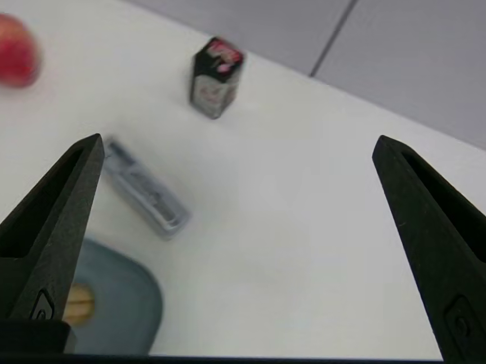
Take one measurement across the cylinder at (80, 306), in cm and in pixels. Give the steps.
True span ~ 3.4 cm
Edges: (76, 325), (85, 285)
Span in the image = sqrt((85 - 76)**2 + (325 - 285)**2) = 41 px
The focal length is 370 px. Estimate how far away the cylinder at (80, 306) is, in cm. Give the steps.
Distance = focal length * true span / span in the image = 370 * 3.4 / 41 = 30.7 cm
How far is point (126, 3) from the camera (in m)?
0.498
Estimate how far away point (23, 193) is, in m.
0.371
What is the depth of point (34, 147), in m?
0.394
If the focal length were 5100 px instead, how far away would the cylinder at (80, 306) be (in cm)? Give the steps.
Distance = focal length * true span / span in the image = 5100 * 3.4 / 41 = 422.9 cm
